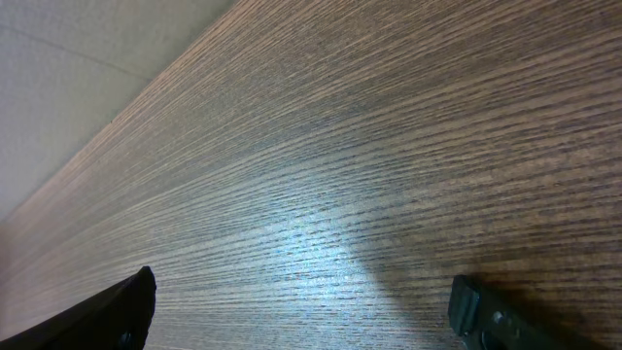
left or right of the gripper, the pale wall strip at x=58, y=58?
left
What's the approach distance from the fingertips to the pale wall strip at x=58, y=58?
approx. 16.8cm
